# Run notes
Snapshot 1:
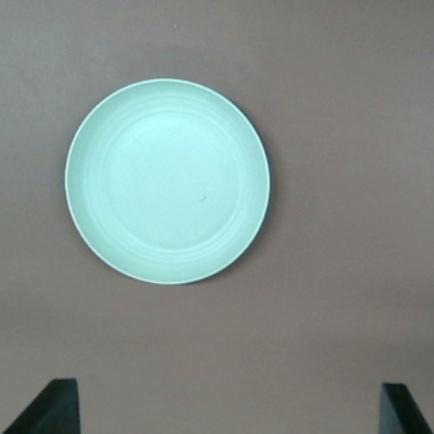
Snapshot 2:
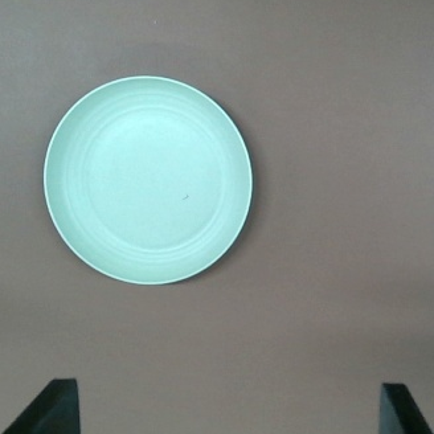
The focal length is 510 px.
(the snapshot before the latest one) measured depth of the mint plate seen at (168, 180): 58.2 centimeters
